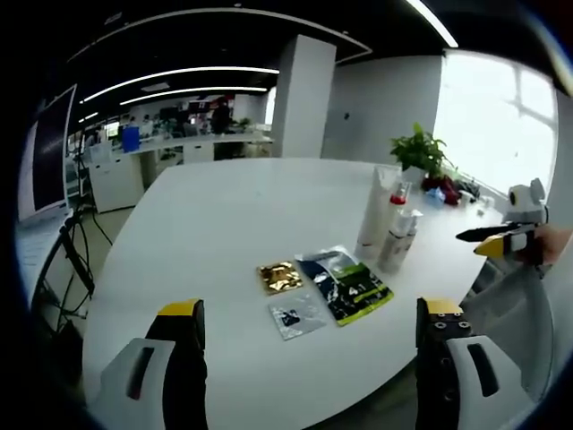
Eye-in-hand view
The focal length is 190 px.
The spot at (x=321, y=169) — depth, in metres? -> 1.009 m.
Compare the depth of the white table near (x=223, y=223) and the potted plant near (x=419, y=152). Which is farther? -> The potted plant.
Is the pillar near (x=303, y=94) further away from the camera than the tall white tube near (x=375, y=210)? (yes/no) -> Yes.
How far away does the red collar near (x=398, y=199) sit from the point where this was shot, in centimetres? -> 33.3 cm.
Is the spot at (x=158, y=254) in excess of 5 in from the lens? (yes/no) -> Yes.
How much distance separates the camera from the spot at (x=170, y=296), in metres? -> 0.222 m.
